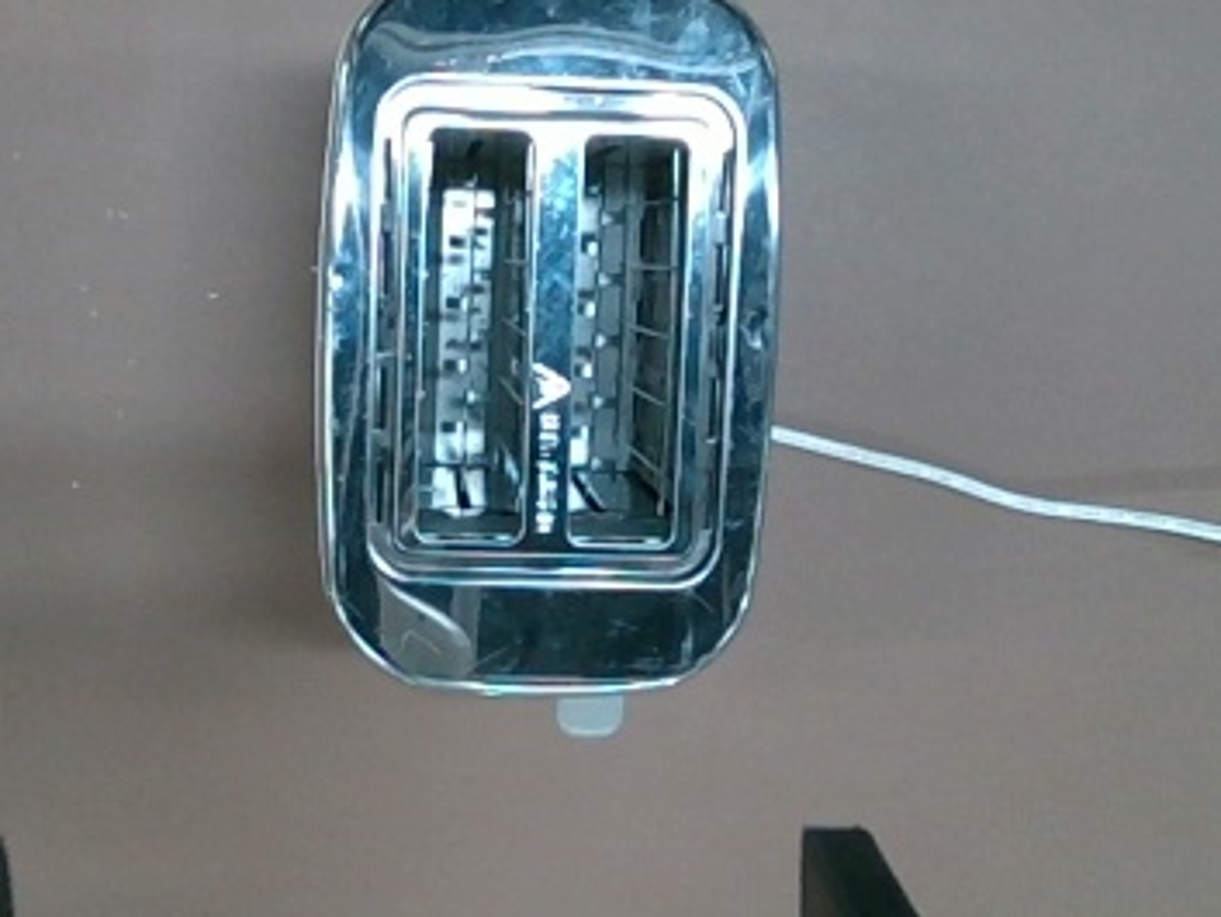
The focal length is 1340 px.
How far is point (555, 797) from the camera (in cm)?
65.2
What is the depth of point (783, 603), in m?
0.649
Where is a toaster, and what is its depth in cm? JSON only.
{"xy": [551, 140], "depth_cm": 44.2}
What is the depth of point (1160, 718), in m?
0.665
